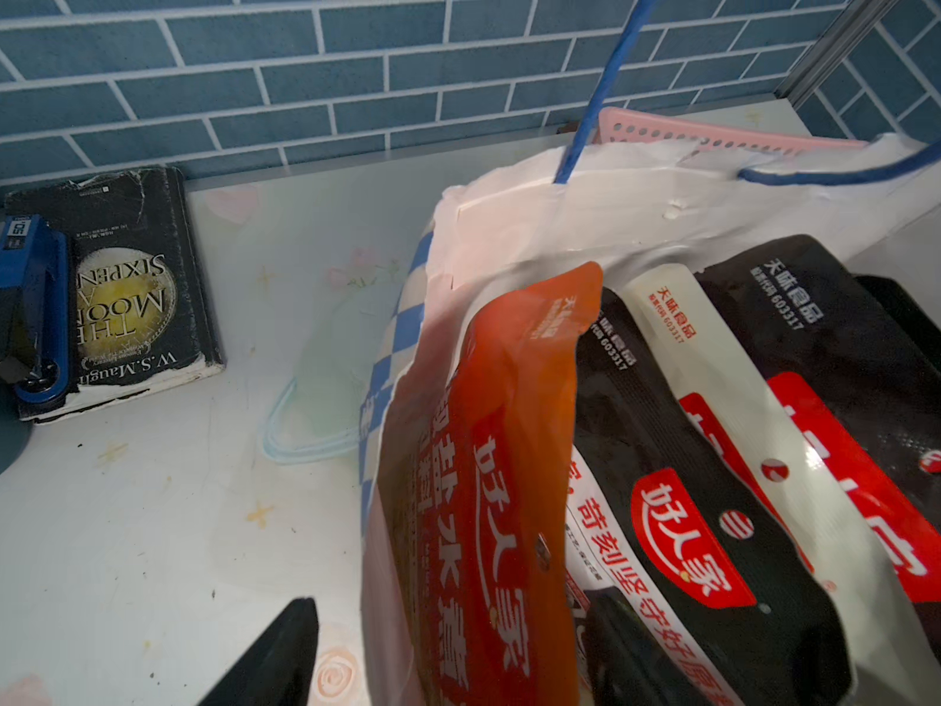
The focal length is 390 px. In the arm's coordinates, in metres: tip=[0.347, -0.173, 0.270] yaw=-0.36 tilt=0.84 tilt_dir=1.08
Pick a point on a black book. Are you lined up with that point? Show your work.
Black book: pixel (125, 276)
Going straight down, the gripper lands at: (408, 556)
Gap right in the picture ≈ -0.265 m
Gap up in the picture ≈ 0.225 m
Picture right, in the arm's axes = (cos(yaw), sin(yaw)) = (cos(-0.36), sin(-0.36)) = (0.936, -0.352)
Picture up, in the arm's axes = (-sin(yaw), cos(yaw)) = (0.352, 0.936)
Move = gap right · picture right + gap up · picture up = -0.265 · (0.936, -0.352) + 0.225 · (0.352, 0.936) = (-0.169, 0.304) m
New position = tip + move = (0.347, -0.173) + (-0.169, 0.304) = (0.178, 0.131) m
Distance to move = √((-0.169)² + 0.304²) = 0.348 m
Lined up (within 0.02 m)? 0.348 ≥ 0.02, so no
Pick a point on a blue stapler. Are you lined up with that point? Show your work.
Blue stapler: pixel (27, 305)
Going straight down, the gripper lands at: (408, 556)
Gap right in the picture ≈ -0.296 m
Gap up in the picture ≈ 0.171 m
Picture right, in the arm's axes = (cos(yaw), sin(yaw)) = (cos(-0.36), sin(-0.36)) = (0.936, -0.352)
Picture up, in the arm's axes = (-sin(yaw), cos(yaw)) = (0.352, 0.936)
Move = gap right · picture right + gap up · picture up = -0.296 · (0.936, -0.352) + 0.171 · (0.352, 0.936) = (-0.217, 0.264) m
New position = tip + move = (0.347, -0.173) + (-0.217, 0.264) = (0.130, 0.091) m
Distance to move = √((-0.217)² + 0.264²) = 0.342 m
Lined up (within 0.02 m)? 0.342 ≥ 0.02, so no
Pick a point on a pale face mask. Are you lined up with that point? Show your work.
Pale face mask: pixel (319, 392)
Going straight down, the gripper lands at: (408, 556)
Gap right in the picture ≈ -0.086 m
Gap up in the picture ≈ 0.132 m
Picture right, in the arm's axes = (cos(yaw), sin(yaw)) = (cos(-0.36), sin(-0.36)) = (0.936, -0.352)
Picture up, in the arm's axes = (-sin(yaw), cos(yaw)) = (0.352, 0.936)
Move = gap right · picture right + gap up · picture up = -0.086 · (0.936, -0.352) + 0.132 · (0.352, 0.936) = (-0.034, 0.154) m
New position = tip + move = (0.347, -0.173) + (-0.034, 0.154) = (0.313, -0.019) m
Distance to move = √((-0.034)² + 0.154²) = 0.158 m
Lined up (within 0.02 m)? 0.158 ≥ 0.02, so no
